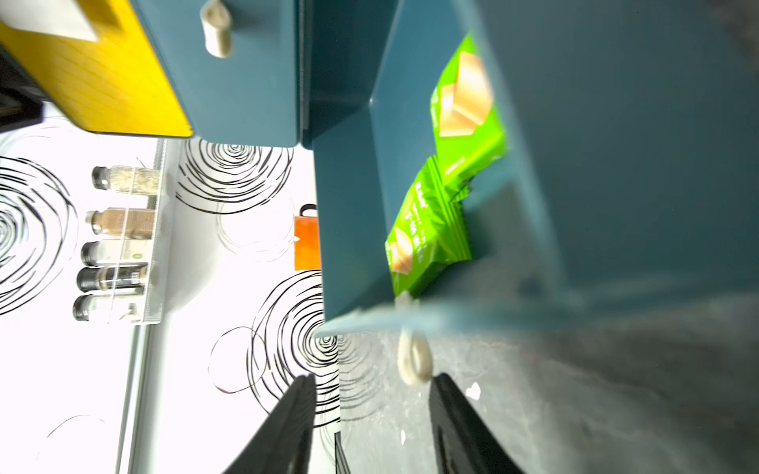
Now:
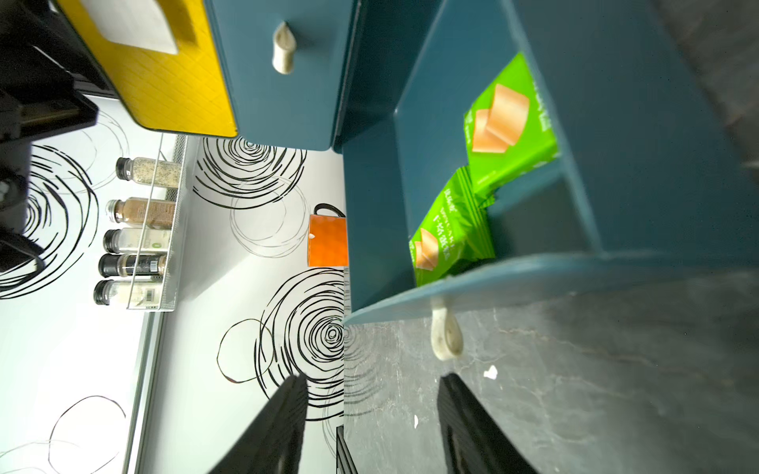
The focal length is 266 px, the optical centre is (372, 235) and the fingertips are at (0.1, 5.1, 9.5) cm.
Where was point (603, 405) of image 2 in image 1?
[600, 445]
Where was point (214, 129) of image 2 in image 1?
[166, 128]
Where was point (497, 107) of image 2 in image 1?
[462, 79]
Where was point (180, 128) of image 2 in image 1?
[128, 130]
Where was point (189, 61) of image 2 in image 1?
[117, 49]
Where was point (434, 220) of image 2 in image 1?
[406, 217]
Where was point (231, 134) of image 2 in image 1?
[186, 133]
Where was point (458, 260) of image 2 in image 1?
[431, 263]
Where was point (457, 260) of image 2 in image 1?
[430, 264]
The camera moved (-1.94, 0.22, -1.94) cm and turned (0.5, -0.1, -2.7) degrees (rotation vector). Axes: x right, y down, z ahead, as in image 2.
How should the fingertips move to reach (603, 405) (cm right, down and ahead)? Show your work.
In image 1: (600, 445)
Lens distortion: small
With the camera's turn undone = (600, 445) rotated by (-0.5, 0.1, 2.7) degrees = (592, 460)
Parallax in y = 460 - 405 = 55 px
Pixels from centre = 460 - 235 = 225 px
Depth = (focal length * move down - pixels from centre * move ahead) / parallax = (266 * 0.22 - 225 * (-1.94)) / 55 = (58.52 - (-436.5)) / 55 = 495.02 / 55 = 9.0 cm
Right of the camera ≈ 7.9 cm
Down from the camera ≈ 5.4 cm
Offset = (right, down, depth) - fingertips = (7.9, 5.4, 9.0) - (0.1, 5.1, 9.5) = (7.8, 0.3, -0.5) cm
If I closed now, would that point be between the fingertips? no
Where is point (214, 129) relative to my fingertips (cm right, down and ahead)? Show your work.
In image 1: (166, 128)
Lens distortion: small
With the camera's turn undone = (166, 128) rotated by (-0.5, 0.1, 2.7) degrees = (173, 121)
Parallax in x = 173 - 214 = -41 px
Pixels from centre = 173 - 372 = -199 px
Depth = (focal length * move right - pixels from centre * move ahead) / parallax = (266 * (-1.94) - (-199) * (-1.94)) / (-41) = (-516.04 - 386.06) / (-41) = -902.1 / (-41) = 22.0 cm
Right of the camera ≈ -13.0 cm
Down from the camera ≈ -8.2 cm
Offset = (right, down, depth) - fingertips = (-13.0, -8.2, 22.0) - (0.1, 5.1, 9.5) = (-13.1, -13.3, 12.5) cm
If I closed now, would that point be between the fingertips? no
